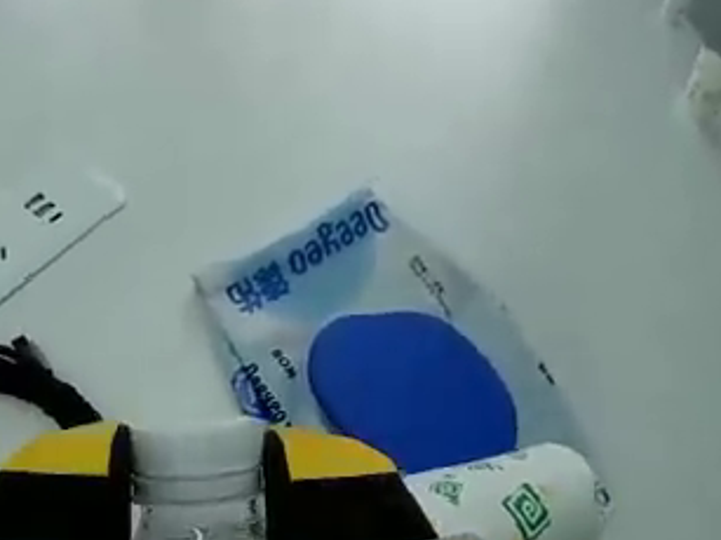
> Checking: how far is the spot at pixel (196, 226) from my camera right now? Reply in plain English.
About 248 mm from the camera.
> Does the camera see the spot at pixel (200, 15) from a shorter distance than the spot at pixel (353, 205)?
no
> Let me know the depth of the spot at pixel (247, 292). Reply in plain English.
219 mm from the camera.
